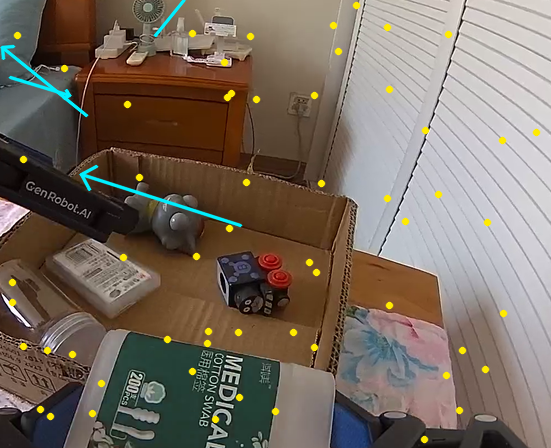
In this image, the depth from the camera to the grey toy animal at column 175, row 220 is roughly 35.1 cm.
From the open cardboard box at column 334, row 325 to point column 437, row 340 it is 16.0 cm.
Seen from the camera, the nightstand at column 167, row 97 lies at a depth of 105.4 cm.
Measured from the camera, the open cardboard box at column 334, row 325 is 25.5 cm away.
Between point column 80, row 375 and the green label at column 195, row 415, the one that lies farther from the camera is point column 80, row 375.
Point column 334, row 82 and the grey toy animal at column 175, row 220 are 121.7 cm apart.
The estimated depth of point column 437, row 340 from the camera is 35.7 cm.
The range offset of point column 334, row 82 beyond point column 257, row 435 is 131.1 cm.
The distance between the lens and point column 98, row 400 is 10.1 cm.
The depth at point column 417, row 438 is 7.6 cm.
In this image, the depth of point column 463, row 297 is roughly 50.7 cm.
